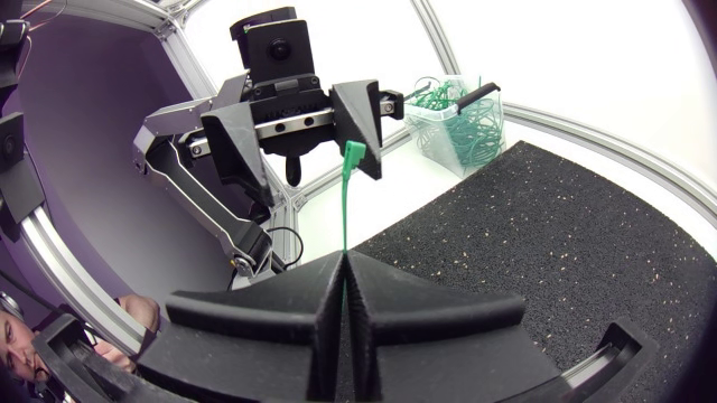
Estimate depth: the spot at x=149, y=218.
approximately 1400 mm

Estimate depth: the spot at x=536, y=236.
approximately 300 mm

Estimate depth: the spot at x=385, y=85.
approximately 769 mm

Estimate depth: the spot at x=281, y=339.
approximately 38 mm

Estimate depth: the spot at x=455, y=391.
approximately 29 mm

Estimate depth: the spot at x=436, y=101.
approximately 581 mm

